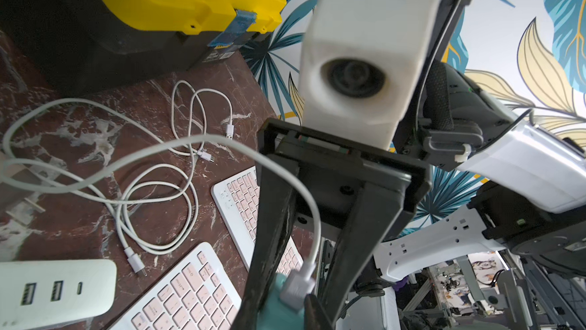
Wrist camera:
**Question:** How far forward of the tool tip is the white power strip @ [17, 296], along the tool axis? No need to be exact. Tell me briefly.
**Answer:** About 3 cm along the axis.

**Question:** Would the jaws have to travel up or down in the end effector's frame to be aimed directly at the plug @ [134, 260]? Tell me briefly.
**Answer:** Go down.

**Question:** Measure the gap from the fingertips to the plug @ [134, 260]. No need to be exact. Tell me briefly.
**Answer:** About 20 cm from the plug @ [134, 260].

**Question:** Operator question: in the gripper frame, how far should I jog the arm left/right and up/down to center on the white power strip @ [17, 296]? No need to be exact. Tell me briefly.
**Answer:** It's 17 cm to the left and 4 cm down.

